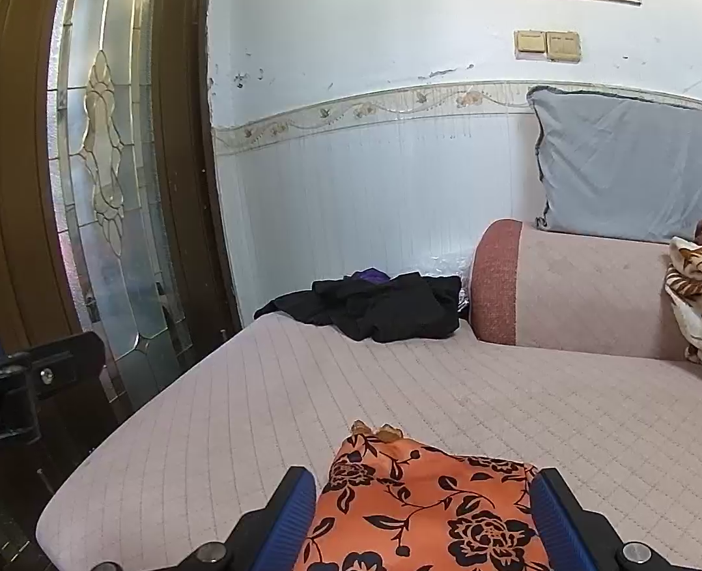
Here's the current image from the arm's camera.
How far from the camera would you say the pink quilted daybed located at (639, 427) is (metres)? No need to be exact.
Estimated at 0.40 m.
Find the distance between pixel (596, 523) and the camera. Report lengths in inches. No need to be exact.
3 in, roughly.
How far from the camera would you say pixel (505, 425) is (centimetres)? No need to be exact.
About 47 cm from the camera.
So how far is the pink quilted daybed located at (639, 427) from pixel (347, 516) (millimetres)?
Somewhere around 400 mm.
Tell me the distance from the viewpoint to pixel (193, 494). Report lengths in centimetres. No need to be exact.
Around 41 cm.
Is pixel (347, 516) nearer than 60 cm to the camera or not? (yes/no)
Yes.
